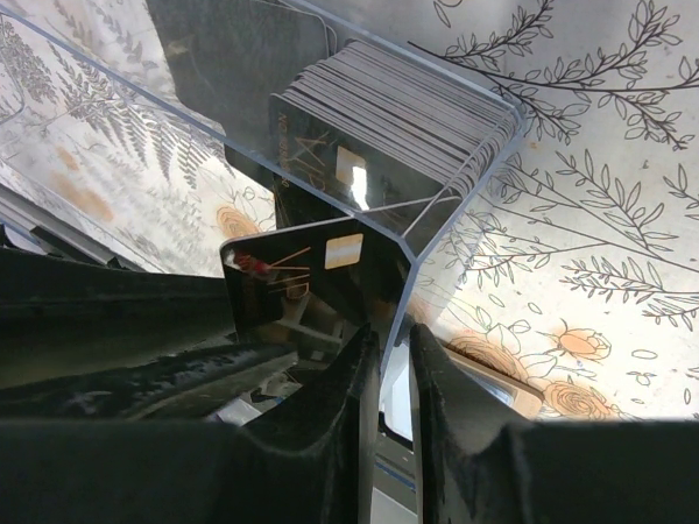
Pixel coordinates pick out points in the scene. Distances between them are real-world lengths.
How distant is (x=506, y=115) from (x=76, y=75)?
0.24m

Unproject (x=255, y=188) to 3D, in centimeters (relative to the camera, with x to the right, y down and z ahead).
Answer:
(-4.4, -3.5, 24.5)

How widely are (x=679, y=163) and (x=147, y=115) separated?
238 mm

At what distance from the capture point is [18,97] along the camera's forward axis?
351mm

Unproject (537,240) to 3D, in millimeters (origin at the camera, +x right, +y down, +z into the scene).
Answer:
(62, -7, 160)

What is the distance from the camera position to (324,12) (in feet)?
0.51

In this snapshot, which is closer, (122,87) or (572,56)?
(572,56)

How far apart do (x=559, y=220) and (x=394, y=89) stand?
6.4cm

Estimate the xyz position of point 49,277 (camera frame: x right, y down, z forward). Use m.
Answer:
(-0.054, 0.003, 0.096)

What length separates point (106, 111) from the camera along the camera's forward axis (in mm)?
287

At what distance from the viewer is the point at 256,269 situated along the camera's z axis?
0.372 ft

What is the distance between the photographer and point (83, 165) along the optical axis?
36.4cm

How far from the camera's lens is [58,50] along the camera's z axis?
274 mm

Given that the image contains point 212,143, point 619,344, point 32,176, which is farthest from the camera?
point 32,176

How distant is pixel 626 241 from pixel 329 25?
0.11 meters

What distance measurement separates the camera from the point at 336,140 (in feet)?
0.41

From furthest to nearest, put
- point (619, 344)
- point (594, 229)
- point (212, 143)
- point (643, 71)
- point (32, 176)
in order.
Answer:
point (32, 176) → point (212, 143) → point (619, 344) → point (594, 229) → point (643, 71)

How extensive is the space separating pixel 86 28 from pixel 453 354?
0.23m

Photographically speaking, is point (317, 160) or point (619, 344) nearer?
point (317, 160)

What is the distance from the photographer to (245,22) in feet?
0.58

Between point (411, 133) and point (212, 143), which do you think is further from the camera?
point (212, 143)

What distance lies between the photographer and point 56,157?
38.5cm

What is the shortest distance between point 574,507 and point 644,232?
12.8 cm
